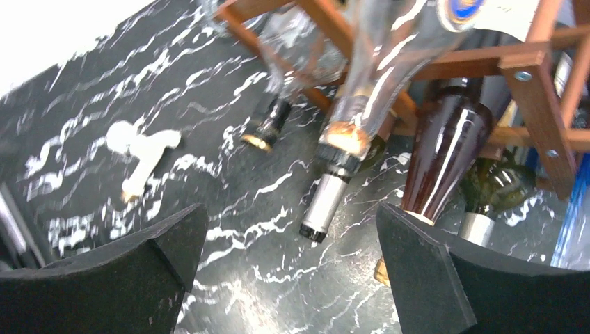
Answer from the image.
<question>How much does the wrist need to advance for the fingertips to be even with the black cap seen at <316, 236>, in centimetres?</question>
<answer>Approx. 6.2cm</answer>
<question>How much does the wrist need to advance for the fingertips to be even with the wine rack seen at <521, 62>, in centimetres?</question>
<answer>Approx. 7.9cm</answer>
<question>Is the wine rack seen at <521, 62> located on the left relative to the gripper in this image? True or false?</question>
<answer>False</answer>
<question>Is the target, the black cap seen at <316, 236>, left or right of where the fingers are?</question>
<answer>Right</answer>
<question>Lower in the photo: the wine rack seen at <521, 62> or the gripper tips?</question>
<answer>The gripper tips</answer>
